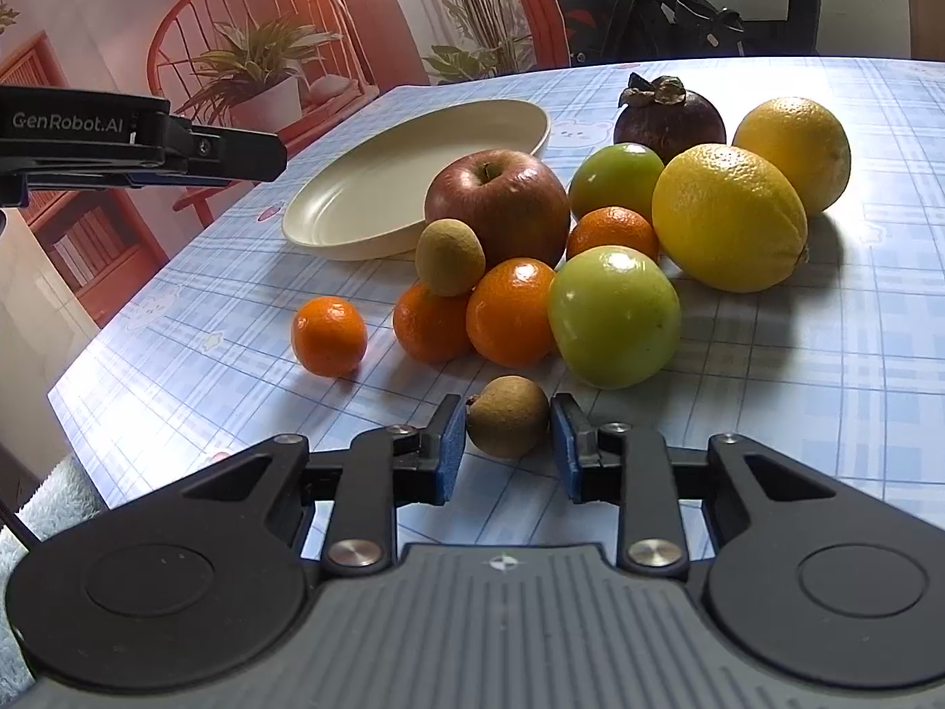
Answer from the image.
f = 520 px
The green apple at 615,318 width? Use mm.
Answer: 42mm
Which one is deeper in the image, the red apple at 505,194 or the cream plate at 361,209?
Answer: the cream plate
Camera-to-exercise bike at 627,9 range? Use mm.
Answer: 1038mm
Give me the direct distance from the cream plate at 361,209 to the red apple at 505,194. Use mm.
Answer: 184mm
